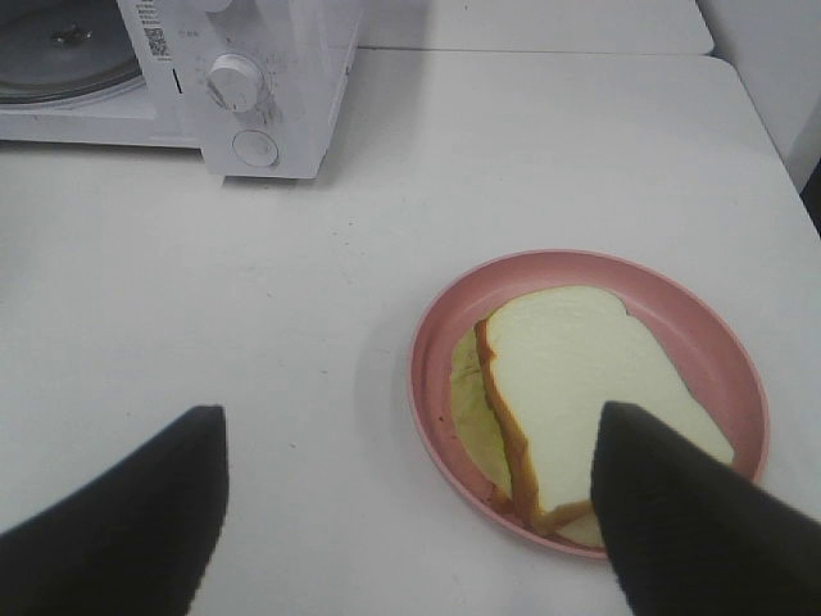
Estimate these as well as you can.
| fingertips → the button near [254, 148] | 43.5 centimetres |
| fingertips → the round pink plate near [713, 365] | 34.9 centimetres |
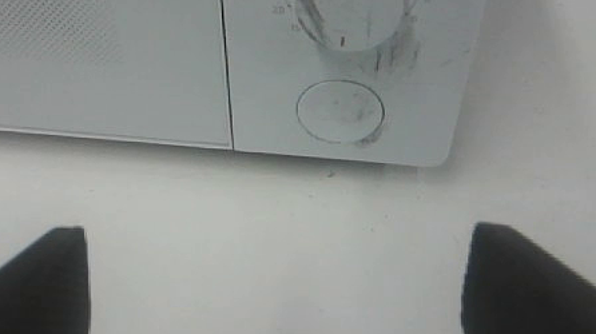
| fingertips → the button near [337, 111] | 15.6 centimetres |
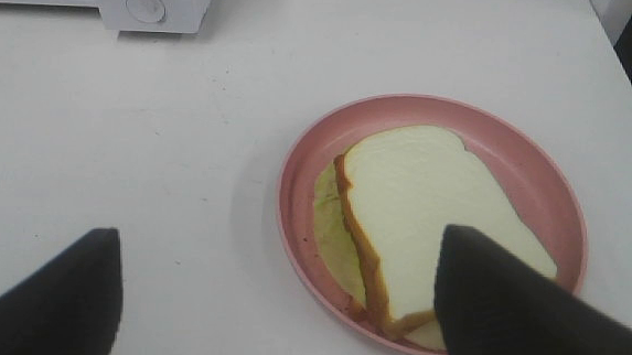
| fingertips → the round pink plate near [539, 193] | 34.8 centimetres |
